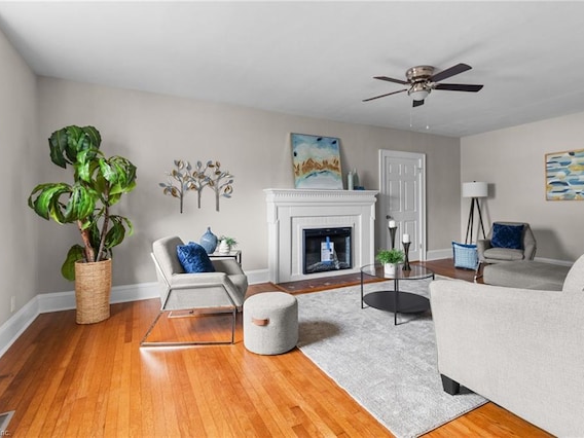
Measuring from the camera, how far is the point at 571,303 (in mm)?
1285

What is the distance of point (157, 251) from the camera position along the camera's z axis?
9.16 ft

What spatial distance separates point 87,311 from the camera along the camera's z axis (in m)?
3.19

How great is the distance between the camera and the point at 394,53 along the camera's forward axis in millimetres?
2979

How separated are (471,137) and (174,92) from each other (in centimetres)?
564

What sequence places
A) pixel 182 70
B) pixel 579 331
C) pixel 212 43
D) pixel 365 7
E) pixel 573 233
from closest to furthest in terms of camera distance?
pixel 579 331, pixel 365 7, pixel 212 43, pixel 182 70, pixel 573 233

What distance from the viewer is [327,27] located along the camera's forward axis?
8.41 ft

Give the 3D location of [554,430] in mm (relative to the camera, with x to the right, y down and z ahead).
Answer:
(1158, 931, 1376)

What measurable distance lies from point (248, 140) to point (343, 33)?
230 centimetres

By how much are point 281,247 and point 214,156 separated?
157 centimetres

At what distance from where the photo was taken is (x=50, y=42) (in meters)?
2.87

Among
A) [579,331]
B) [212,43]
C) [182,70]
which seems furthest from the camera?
[182,70]

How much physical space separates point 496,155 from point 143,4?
6165mm

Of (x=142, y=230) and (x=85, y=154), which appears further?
(x=142, y=230)

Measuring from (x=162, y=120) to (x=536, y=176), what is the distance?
6.04m

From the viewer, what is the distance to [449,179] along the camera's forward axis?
6.53m

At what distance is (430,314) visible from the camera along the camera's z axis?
10.5 ft

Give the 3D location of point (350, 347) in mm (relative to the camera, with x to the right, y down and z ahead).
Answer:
(465, 1018, 2543)

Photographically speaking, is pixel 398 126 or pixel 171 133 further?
pixel 398 126

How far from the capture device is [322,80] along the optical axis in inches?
143

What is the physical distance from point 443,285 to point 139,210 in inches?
140

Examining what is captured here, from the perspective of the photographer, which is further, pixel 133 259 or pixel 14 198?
pixel 133 259

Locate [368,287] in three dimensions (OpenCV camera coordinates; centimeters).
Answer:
(104, 93, 432)
